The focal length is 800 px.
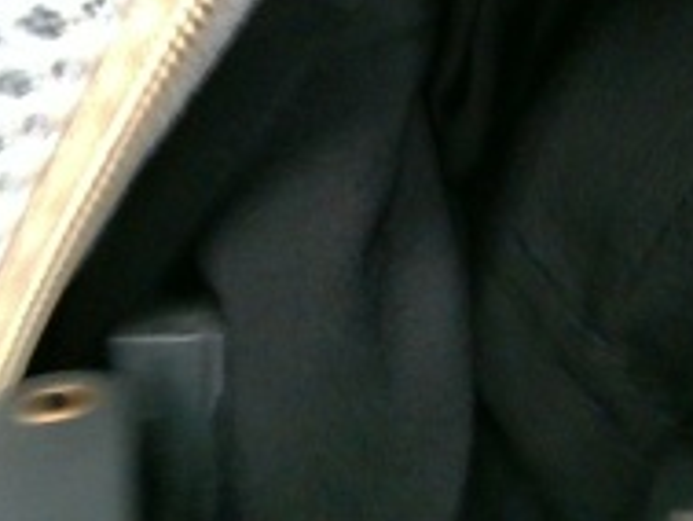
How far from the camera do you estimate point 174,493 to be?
0.088 meters

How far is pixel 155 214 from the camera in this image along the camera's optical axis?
9.5 cm

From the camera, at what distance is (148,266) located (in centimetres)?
9.5

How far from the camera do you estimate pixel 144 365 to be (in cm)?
8.5

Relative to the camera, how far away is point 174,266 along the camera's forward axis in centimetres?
9.6

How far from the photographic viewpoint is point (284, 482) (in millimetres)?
91

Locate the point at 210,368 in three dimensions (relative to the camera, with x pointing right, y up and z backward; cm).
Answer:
(-1.4, -1.1, -8.7)

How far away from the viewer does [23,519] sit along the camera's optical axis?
0.064 meters

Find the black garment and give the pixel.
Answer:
[654, 130]

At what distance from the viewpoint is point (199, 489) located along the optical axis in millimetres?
88
